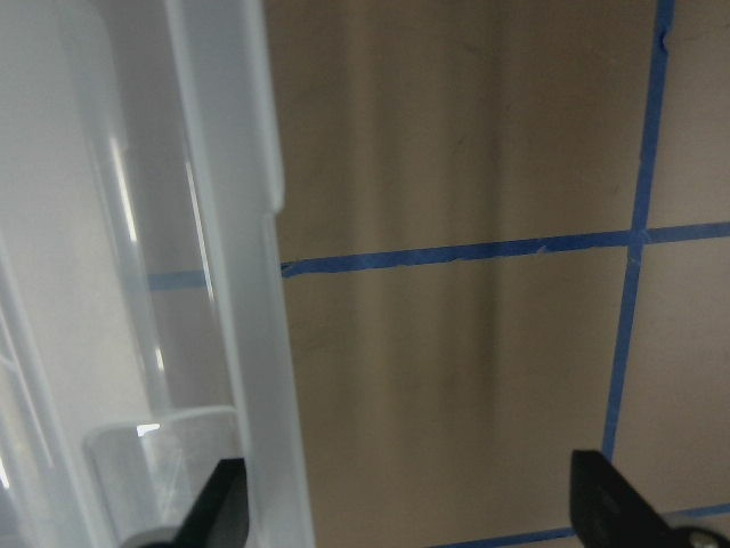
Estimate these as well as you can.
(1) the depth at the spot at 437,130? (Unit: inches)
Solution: 12 inches from the camera.
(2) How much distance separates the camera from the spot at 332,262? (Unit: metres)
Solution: Approximately 0.32 metres.
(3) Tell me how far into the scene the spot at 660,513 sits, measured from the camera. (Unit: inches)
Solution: 17 inches, roughly.
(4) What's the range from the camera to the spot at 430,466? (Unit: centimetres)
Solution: Roughly 38 centimetres from the viewpoint.
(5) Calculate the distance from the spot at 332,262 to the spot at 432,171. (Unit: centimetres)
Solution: It comes to 8 centimetres.
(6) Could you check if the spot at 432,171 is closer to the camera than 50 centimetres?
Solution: Yes.
